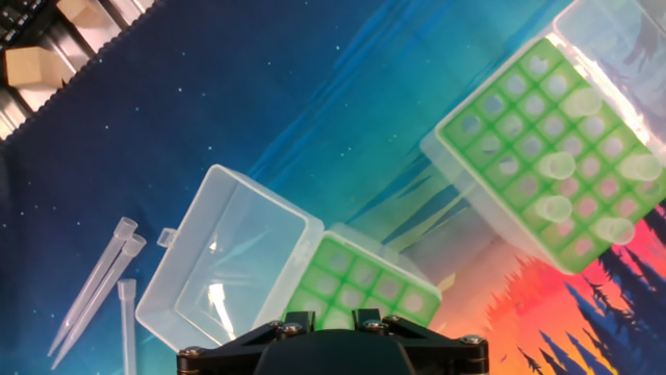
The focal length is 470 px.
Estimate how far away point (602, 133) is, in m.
0.283
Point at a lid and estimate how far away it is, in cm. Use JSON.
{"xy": [244, 241], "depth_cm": 43.0}
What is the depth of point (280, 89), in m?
0.427
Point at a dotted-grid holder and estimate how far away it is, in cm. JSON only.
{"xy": [518, 125], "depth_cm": 28.7}
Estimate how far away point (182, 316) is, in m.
0.383
